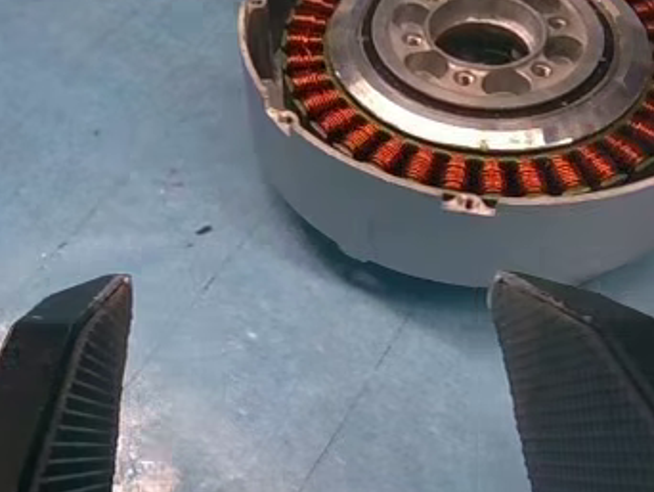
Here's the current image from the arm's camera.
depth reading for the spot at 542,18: 0.157 m
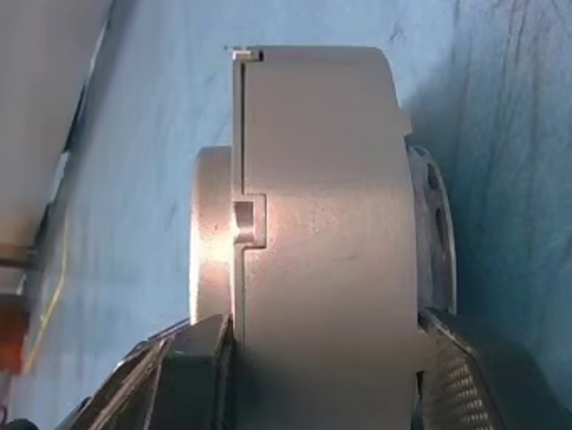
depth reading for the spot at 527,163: 0.131 m
